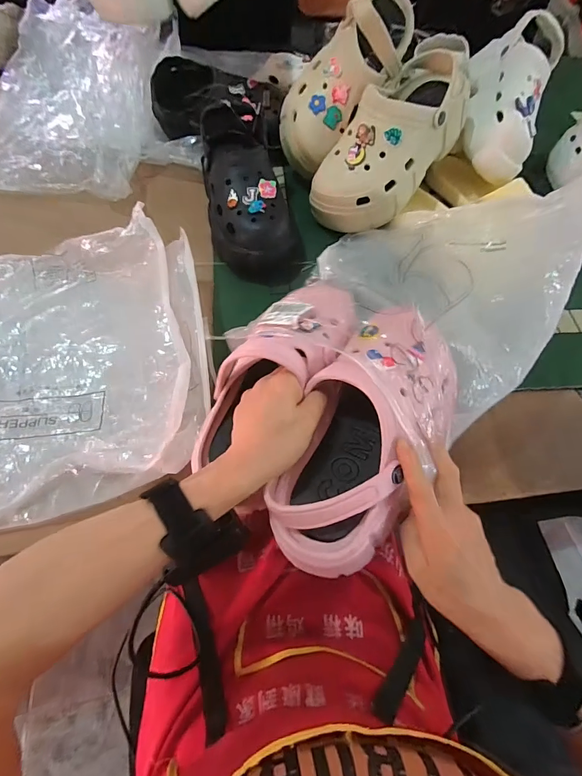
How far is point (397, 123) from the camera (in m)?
0.478
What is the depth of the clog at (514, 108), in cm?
57.3
